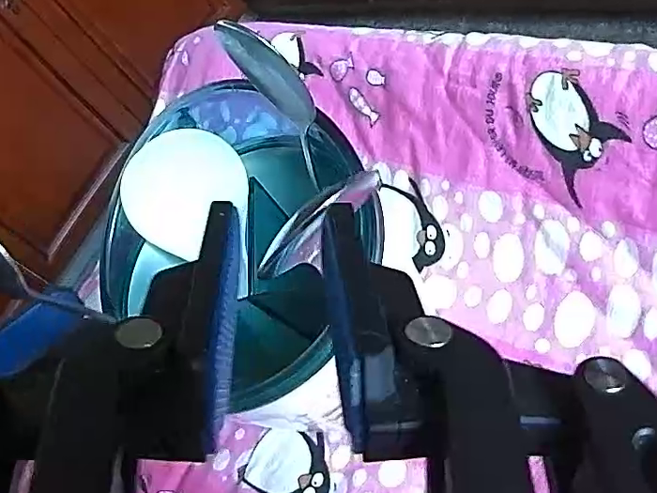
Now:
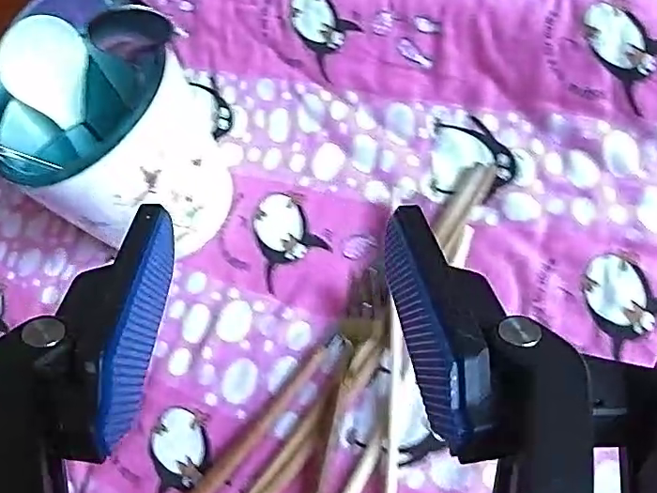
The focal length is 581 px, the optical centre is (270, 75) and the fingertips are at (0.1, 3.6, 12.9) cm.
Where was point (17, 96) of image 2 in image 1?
[152, 240]
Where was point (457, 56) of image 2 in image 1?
out of view
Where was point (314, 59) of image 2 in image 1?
[560, 173]
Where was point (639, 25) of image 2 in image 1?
out of view
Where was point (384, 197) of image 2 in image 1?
[646, 375]
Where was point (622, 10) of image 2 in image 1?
out of view
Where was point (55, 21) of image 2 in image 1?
[203, 135]
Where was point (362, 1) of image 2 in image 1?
[630, 97]
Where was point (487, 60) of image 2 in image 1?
out of view
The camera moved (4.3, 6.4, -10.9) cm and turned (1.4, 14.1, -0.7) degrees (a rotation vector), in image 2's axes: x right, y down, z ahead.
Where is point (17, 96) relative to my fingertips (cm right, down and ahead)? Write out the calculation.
Match in image 1: (152, 240)
Lens distortion: large, but it mostly cancels out here
Without the rotation = (152, 240) rotated by (-1.4, -14.1, 0.7) degrees = (-12, 268)
Shift in y = 268 - 96 = 172 px
Pixels from centre = 268 - 75 = 193 px
Depth = (focal length * move down - pixels from centre * move ahead) / shift = (581 * 6.4 - 193 * (-10.9)) / 172 = (3718.4 - (-2103.7)) / 172 = 5822.1 / 172 = 33.8 cm
Right of the camera ~ -15.8 cm
Down from the camera ~ 1.3 cm
From the fingertips = (right, down, depth) - fingertips = (-15.8, 1.3, 33.8) - (0.1, 3.6, 12.9) = (-15.9, -2.3, 20.9) cm
If I closed now, would that point be between the fingertips? no
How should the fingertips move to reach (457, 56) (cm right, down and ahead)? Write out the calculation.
Match in image 1: out of view, so can't triangulate
Depth by eye ~ 33.0 cm
Right of the camera ~ 11.0 cm
Down from the camera ~ -1.1 cm
From the fingertips = (right, down, depth) - fingertips = (11.0, -1.1, 33.0) - (0.1, 3.6, 12.9) = (10.9, -4.7, 20.1) cm
If I closed now, would that point be between the fingertips? no
